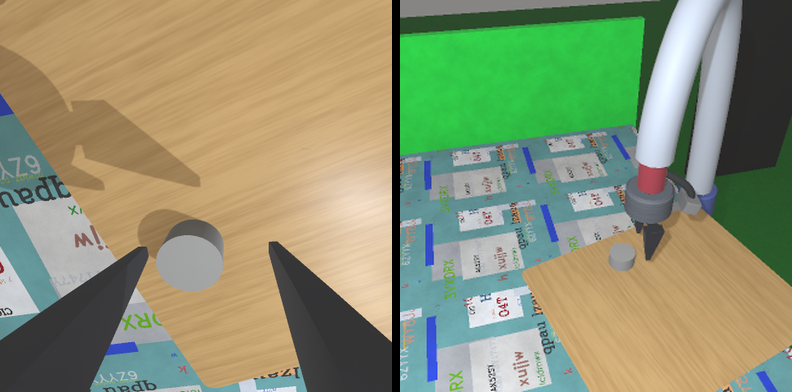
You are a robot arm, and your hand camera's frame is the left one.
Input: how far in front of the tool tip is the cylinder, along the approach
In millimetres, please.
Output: 31
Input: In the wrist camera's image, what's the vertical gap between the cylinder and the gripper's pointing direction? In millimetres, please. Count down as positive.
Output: 26
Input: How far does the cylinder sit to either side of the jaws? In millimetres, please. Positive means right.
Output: -16
